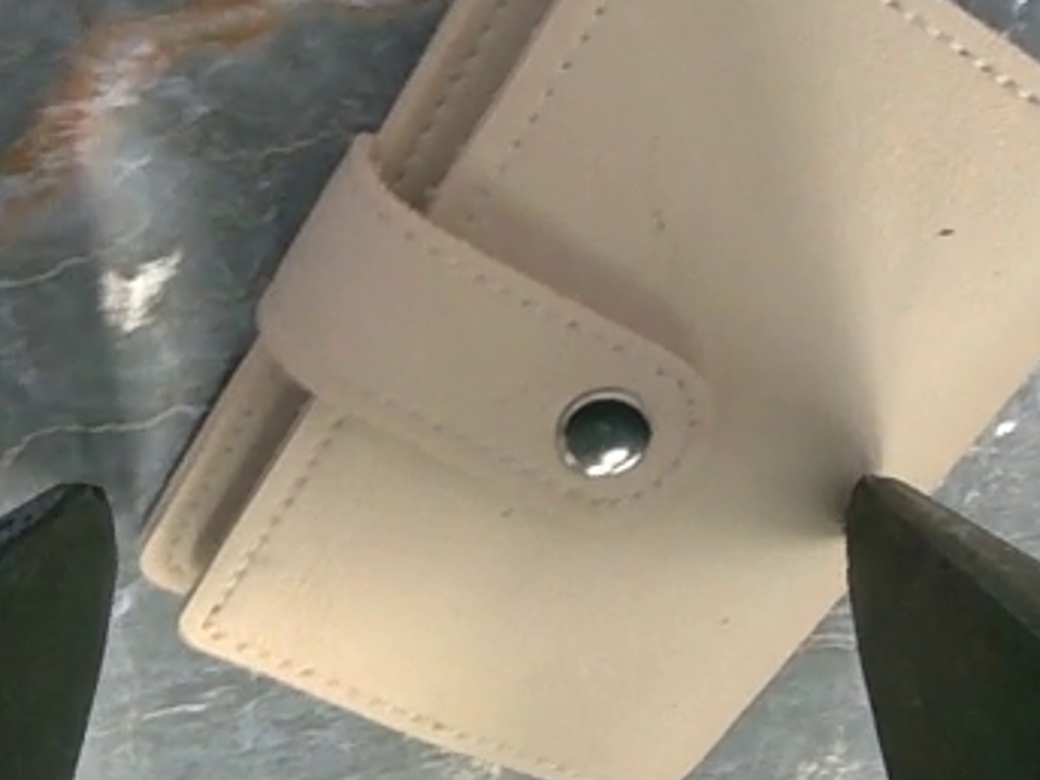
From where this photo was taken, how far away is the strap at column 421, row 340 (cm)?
It's 13.1 cm away.
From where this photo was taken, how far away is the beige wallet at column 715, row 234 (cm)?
It's 13.5 cm away.
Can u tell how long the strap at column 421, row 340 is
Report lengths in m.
I'd guess 0.048 m.
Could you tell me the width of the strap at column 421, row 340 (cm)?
Around 2.2 cm, I'd say.
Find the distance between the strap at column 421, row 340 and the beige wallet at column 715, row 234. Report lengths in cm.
Somewhere around 3.2 cm.
